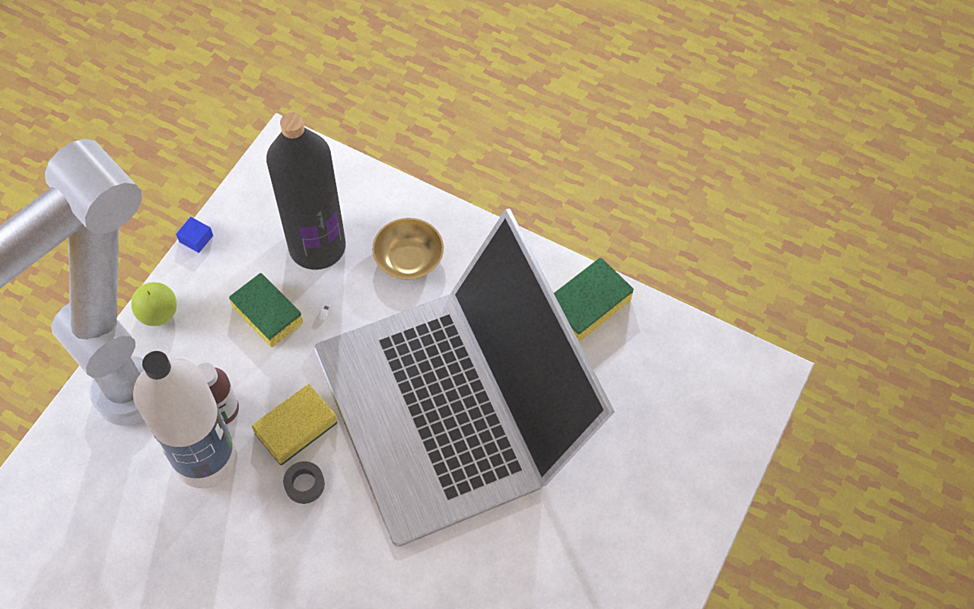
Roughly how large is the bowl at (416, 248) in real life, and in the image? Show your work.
True size ≈ 10.7 cm
Edges: (372, 248), (443, 248)
Apparent size = 443 − 372 = 71 px
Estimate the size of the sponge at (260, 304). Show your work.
True size ≈ 10.1 cm
Edges: (242, 286), (289, 333)
Apparent size = √((289 − 242)² + (333 − 286)²) = 66 px
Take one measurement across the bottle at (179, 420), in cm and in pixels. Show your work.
True size ≈ 8.5 cm
Edges: (153, 436), (213, 400)
Apparent size = √((213 − 153)² + (436 − 400)²) = 70 px
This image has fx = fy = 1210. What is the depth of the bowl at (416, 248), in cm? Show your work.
Depth = focal length × true size / apparent size = 1210 × 10.7 / 71 = 182.4 cm
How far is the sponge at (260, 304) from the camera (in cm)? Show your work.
Depth = focal length × true size / apparent size = 1210 × 10.1 / 66 = 185.2 cm
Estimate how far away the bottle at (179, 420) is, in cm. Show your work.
Depth = focal length × true size / apparent size = 1210 × 8.5 / 70 = 146.9 cm
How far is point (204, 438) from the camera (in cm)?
152.9
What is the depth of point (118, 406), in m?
1.676
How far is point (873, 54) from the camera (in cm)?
299.1
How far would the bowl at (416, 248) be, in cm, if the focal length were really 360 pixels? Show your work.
Depth = focal length × true size / apparent size = 360 × 10.7 / 71 = 54.3 cm
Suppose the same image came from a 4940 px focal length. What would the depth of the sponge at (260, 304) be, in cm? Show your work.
Depth = focal length × true size / apparent size = 4940 × 10.1 / 66 = 756.0 cm
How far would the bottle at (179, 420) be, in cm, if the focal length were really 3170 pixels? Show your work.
Depth = focal length × true size / apparent size = 3170 × 8.5 / 70 = 384.9 cm
